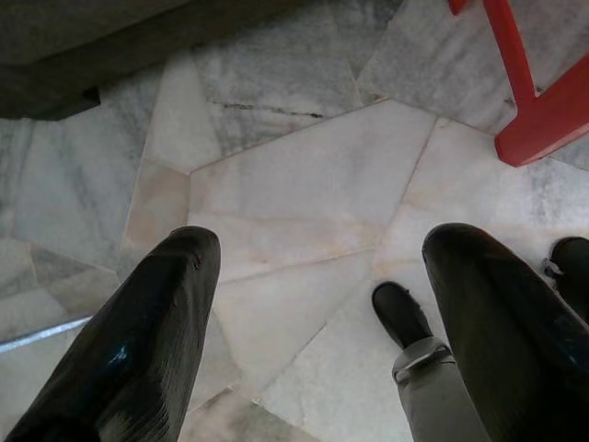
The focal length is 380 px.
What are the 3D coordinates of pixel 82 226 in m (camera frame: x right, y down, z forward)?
(-0.469, 0.022, 0.799)

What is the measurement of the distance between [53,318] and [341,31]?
2.779 feet

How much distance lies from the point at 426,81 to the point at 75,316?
2.803 ft

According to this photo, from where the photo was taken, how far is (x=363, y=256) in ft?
2.202

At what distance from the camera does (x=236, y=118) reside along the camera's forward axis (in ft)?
2.375

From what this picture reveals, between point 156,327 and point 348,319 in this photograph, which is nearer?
point 156,327

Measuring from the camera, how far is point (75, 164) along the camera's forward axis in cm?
80.6

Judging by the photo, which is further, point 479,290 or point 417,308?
point 417,308

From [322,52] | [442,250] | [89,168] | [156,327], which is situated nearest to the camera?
[156,327]

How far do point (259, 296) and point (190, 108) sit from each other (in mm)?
394

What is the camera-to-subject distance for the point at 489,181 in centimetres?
63.7

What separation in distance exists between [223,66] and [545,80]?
576 mm

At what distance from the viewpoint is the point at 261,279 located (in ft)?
2.320

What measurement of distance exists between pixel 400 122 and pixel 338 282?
0.308 metres

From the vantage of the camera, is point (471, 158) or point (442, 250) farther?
point (471, 158)

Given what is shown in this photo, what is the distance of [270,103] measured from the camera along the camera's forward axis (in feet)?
2.334

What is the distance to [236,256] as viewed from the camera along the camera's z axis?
71.9 centimetres

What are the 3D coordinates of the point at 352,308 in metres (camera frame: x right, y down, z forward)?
(0.096, 0.164, 0.671)

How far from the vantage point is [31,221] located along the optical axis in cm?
82.8

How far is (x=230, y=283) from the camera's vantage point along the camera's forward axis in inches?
28.35

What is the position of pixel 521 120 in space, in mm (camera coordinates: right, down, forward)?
(324, -141, 544)

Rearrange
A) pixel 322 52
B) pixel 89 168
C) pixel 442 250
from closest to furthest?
1. pixel 442 250
2. pixel 322 52
3. pixel 89 168

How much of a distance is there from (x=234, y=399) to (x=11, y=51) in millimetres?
665
